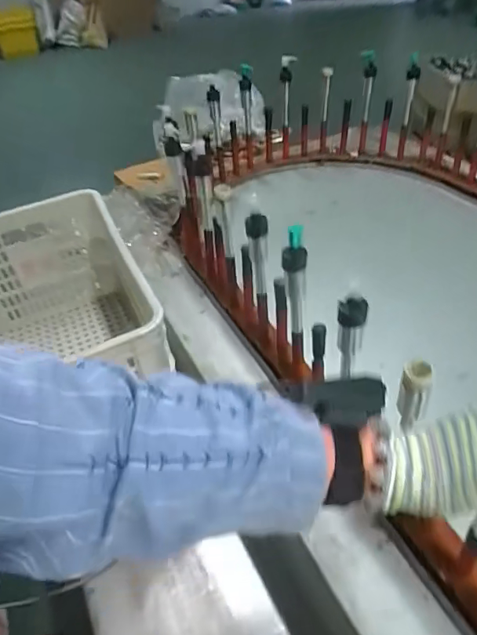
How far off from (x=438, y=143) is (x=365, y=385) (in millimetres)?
997

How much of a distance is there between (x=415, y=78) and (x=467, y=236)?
0.366 metres

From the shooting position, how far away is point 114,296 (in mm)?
1187

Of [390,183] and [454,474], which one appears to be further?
[390,183]

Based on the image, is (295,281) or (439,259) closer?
(295,281)

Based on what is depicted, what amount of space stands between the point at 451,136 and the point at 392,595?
1.025 meters

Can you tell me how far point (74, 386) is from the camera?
287 mm

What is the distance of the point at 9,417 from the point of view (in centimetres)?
24.0

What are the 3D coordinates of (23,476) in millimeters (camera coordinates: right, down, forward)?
(-110, 81, 240)

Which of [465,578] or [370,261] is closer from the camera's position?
[465,578]

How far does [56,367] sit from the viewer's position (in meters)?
0.282

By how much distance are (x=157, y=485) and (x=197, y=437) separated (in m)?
0.040

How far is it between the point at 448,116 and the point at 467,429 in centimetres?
100.0

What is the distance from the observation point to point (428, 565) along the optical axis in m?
0.503

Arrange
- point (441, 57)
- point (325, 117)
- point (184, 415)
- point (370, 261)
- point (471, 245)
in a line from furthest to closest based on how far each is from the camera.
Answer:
1. point (441, 57)
2. point (325, 117)
3. point (370, 261)
4. point (471, 245)
5. point (184, 415)

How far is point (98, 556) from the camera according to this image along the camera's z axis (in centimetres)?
30.7

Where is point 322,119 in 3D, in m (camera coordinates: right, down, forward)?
(0.227, -0.533, 1.265)

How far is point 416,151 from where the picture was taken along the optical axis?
1.191 meters

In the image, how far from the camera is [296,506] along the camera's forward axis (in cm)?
34.2

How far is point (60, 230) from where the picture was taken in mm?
1112

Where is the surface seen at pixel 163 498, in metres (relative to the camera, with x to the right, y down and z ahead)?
(-0.050, 0.121, 0.313)

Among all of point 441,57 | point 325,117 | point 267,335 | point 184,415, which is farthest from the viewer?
point 441,57

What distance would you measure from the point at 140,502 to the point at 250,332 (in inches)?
20.95
